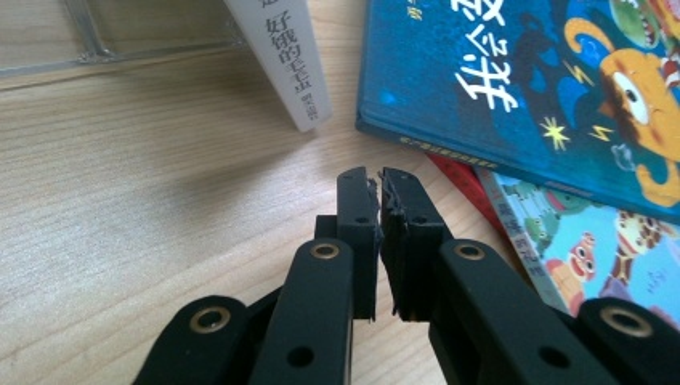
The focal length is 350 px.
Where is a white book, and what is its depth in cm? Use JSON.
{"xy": [273, 20], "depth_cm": 7.8}
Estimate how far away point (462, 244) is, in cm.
7.6
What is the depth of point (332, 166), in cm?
15.4
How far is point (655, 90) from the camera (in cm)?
21.6
